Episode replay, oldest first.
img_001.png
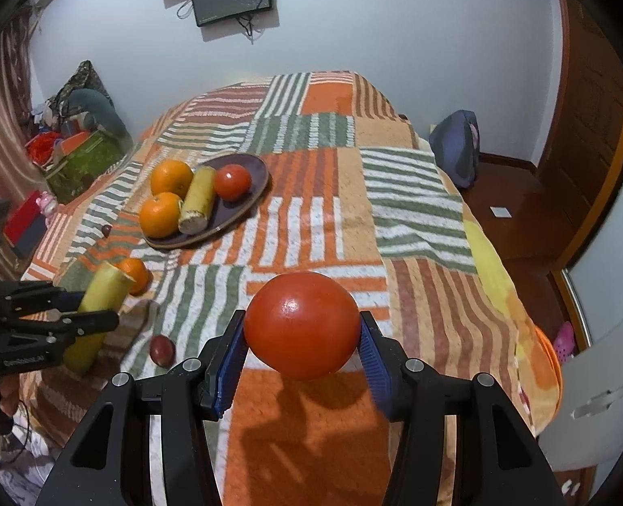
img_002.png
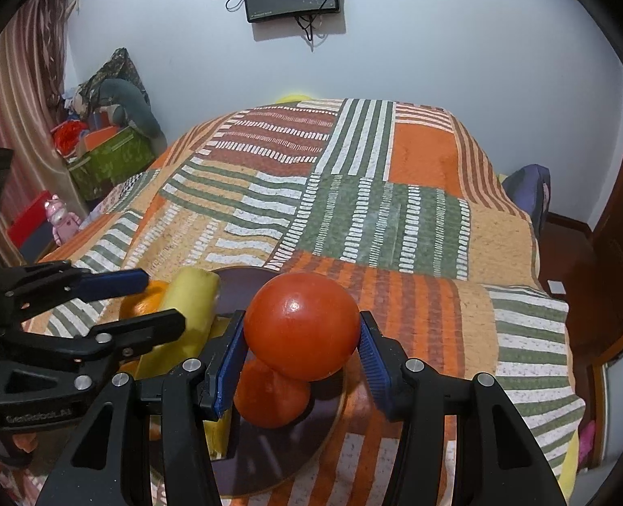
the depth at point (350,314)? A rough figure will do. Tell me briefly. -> Estimated at 10 cm.
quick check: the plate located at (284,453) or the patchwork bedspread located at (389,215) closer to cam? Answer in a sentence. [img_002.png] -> I'd say the plate.
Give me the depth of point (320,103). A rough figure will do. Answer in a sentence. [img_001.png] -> It's 49 cm away.
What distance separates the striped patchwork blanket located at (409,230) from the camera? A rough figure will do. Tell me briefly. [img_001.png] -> Looks like 25 cm.
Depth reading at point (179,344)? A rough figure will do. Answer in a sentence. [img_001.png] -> The depth is 17 cm.
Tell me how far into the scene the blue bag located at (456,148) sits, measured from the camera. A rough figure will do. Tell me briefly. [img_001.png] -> About 109 cm from the camera.
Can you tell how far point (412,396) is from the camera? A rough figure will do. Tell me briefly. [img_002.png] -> 6 cm, roughly.
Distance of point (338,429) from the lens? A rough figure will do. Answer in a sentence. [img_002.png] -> The camera is 13 cm from point (338,429).
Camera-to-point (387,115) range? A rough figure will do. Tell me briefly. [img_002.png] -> Roughly 41 cm from the viewpoint.
